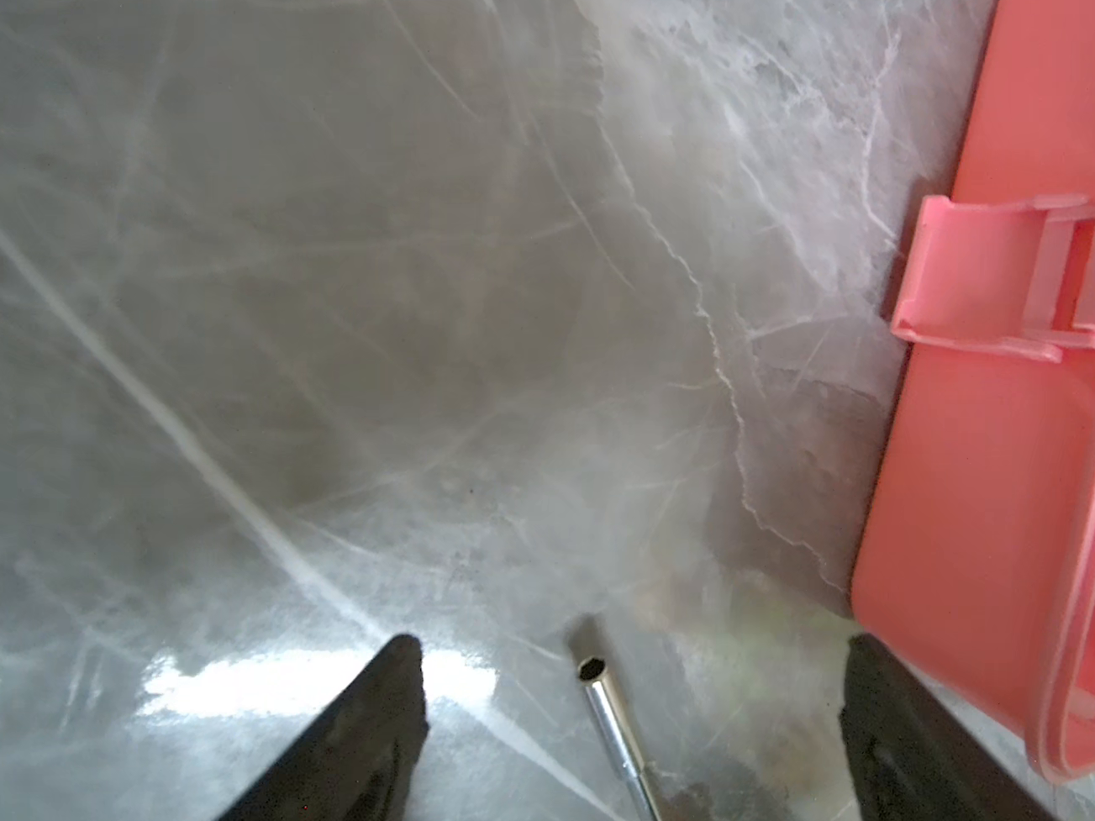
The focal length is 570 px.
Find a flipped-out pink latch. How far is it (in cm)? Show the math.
Pixel: (991, 254)
Opposite edges: (1018, 355), (1039, 196)
Size in pixels = sqrt((1039 - 1018)^2 + (355 - 196)^2) = 160 px
True size ≈ 4.9 cm
Distance from the camera = focal length * true size / size in pixels = 570 * 4.9 / 160 = 17.5 cm
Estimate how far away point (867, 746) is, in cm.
8.6
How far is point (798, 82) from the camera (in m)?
0.175
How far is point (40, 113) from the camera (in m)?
0.090
